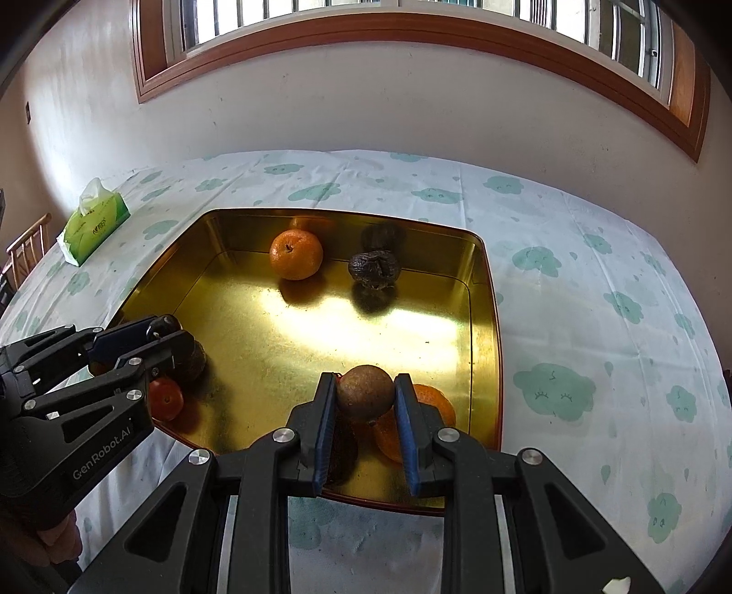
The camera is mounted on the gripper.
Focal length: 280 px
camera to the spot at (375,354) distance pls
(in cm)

18.0 centimeters

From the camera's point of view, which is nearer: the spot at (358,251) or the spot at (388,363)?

the spot at (388,363)

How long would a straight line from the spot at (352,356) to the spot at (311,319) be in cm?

4.2 centimeters

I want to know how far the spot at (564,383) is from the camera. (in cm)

15.9 centimeters

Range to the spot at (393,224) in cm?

19.8 centimeters

